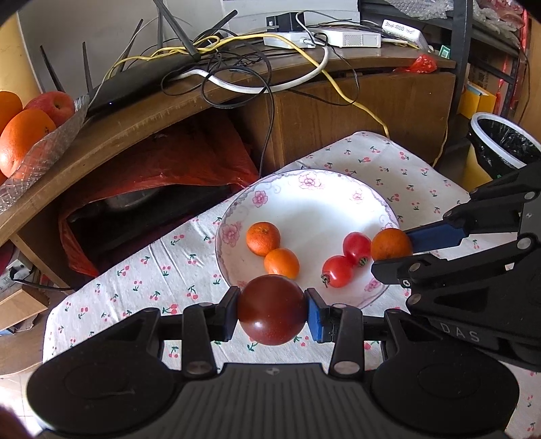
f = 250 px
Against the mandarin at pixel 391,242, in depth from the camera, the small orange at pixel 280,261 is farther.
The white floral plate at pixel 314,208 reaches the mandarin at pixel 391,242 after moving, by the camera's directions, 0.029 m right, 0.036 m down and 0.135 m back.
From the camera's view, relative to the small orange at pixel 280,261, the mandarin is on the right.
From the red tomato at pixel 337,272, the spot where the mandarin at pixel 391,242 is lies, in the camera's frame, 0.022 m right, 0.027 m up and 0.059 m back.
